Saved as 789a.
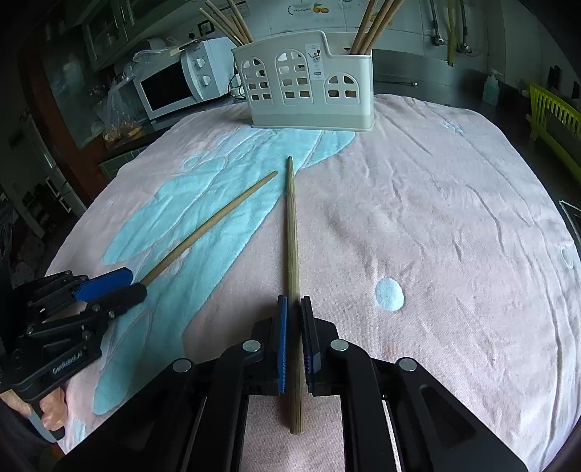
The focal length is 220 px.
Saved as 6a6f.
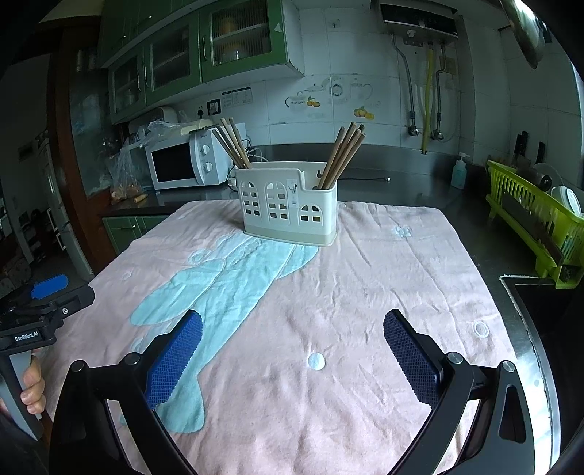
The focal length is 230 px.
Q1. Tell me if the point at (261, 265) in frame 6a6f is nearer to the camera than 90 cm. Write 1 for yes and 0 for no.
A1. 1

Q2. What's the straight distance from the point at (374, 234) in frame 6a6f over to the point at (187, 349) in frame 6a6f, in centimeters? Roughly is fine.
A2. 42 cm.

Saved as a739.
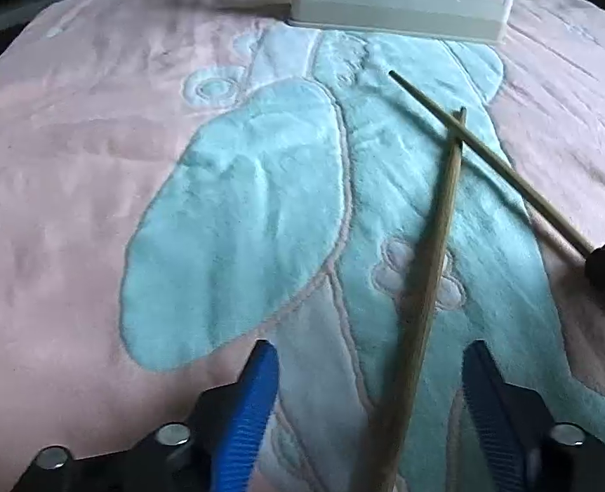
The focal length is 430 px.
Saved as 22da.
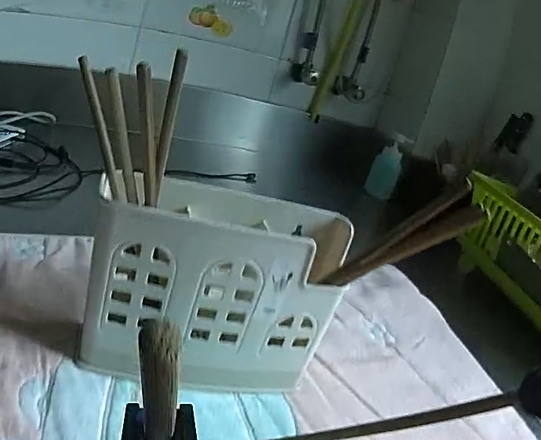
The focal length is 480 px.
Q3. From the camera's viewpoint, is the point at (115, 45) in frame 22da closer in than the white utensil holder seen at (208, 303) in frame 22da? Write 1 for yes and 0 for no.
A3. 0

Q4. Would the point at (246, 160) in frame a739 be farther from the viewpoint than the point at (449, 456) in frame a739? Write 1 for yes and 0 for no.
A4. 1

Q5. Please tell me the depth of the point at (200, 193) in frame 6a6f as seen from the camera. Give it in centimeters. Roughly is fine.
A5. 85 cm.

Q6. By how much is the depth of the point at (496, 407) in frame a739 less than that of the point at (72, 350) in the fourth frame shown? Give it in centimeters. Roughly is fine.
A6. 27 cm.

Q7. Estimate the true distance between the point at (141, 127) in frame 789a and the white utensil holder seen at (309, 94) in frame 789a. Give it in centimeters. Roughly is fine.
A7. 93 cm.

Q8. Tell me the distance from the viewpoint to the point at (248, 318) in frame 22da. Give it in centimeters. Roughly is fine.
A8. 35 cm.

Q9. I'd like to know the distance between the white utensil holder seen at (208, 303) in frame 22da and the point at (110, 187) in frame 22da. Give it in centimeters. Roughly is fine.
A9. 11 cm.

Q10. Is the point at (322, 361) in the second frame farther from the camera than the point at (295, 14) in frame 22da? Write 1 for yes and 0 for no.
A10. 0

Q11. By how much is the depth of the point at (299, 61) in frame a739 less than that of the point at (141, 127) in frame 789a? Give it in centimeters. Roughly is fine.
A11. 46 cm.

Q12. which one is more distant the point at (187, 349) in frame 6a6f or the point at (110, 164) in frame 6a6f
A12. The point at (110, 164) in frame 6a6f.

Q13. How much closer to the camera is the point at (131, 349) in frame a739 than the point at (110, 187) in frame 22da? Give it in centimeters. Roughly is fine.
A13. 15 cm.

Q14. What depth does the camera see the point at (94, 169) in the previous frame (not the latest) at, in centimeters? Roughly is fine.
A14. 21 cm.

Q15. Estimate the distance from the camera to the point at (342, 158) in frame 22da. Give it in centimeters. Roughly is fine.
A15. 126 cm.

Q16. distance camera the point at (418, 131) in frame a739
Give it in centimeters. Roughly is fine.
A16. 23 cm.

